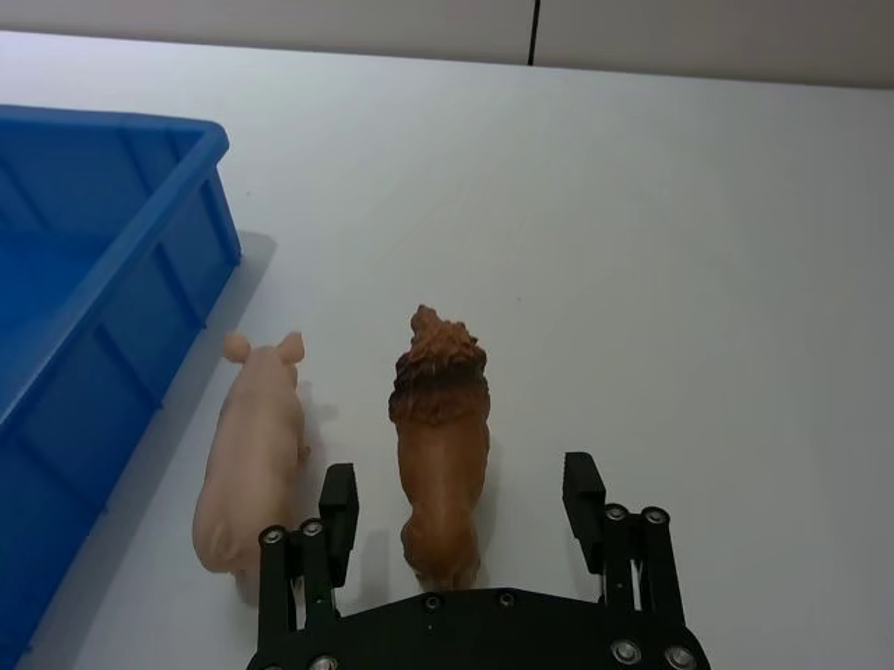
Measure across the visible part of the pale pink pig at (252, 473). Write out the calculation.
Real span ≈ 8.1 cm
Edge pixels: (235, 575), (275, 347)
Span in the image = √((275 - 235)² + (575 - 347)²) = 231 px
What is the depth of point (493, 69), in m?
0.460
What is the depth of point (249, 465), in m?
0.170
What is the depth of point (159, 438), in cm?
22.9
